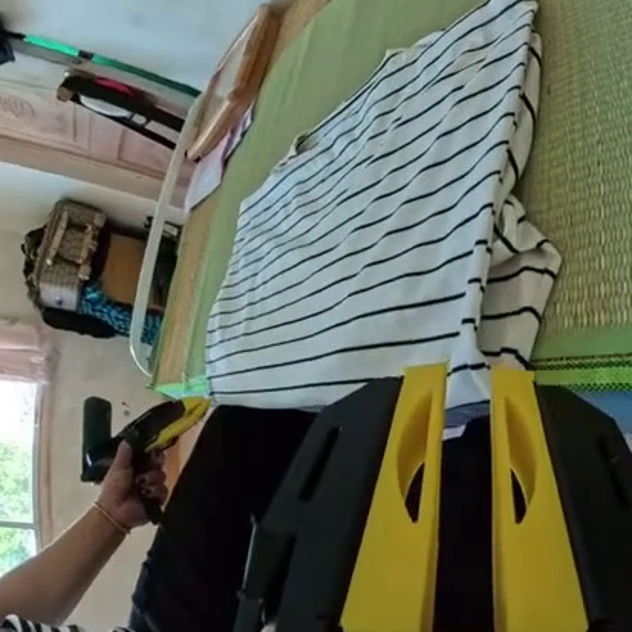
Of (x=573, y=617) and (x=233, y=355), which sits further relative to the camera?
(x=233, y=355)

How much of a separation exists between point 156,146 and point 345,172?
176.4 centimetres

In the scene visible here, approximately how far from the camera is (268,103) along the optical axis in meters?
0.893

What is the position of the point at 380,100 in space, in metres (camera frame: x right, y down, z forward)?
(0.054, -0.232, 0.436)

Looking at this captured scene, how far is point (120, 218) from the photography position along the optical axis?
2562 mm

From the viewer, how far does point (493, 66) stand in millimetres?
283

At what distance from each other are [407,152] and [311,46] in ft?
1.829

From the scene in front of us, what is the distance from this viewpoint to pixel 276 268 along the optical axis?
54.2 centimetres

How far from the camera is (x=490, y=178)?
0.239m

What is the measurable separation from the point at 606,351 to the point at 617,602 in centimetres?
15.9

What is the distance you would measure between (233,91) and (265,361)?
778 mm

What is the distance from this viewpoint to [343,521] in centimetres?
7.2

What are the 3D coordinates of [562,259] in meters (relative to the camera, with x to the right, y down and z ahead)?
(0.131, -0.035, 0.207)

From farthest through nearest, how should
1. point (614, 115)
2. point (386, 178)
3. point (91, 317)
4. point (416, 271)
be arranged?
1. point (91, 317)
2. point (386, 178)
3. point (416, 271)
4. point (614, 115)

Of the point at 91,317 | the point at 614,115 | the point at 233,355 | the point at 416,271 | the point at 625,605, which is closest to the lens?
the point at 625,605

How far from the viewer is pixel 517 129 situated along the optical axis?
24.7 centimetres

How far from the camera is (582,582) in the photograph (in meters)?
0.050

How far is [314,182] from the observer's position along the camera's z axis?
1.736ft

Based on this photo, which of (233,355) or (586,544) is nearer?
(586,544)

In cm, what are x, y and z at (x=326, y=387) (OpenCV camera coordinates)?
(0.7, 5.8, 35.0)

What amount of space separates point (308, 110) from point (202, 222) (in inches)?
20.72

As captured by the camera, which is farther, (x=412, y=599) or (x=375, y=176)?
(x=375, y=176)

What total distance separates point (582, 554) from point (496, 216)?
21.0cm
